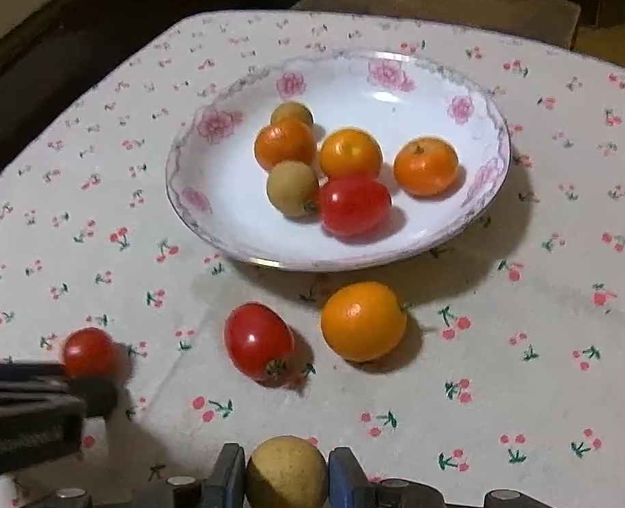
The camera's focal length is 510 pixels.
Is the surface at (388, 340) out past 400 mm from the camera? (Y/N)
N
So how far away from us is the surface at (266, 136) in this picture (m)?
That's 0.276 m.
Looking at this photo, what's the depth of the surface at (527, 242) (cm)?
24.4 cm from the camera.
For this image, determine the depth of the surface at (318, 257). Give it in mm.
Somewhere near 248 mm.
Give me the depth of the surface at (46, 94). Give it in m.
It's about 0.438 m away.
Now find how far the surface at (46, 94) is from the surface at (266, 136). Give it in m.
Roughly 0.301 m.
